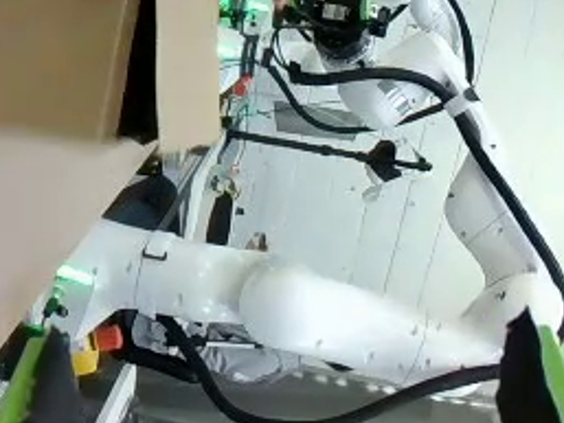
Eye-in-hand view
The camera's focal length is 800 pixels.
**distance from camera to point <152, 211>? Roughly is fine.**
2.30 m

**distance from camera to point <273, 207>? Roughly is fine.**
3.82 m

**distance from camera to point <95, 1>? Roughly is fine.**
0.43 m

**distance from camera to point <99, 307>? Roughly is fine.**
1.05 m

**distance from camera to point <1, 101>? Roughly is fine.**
0.44 m

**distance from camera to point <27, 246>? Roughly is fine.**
0.61 m

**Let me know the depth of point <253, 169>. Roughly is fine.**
3.74 m

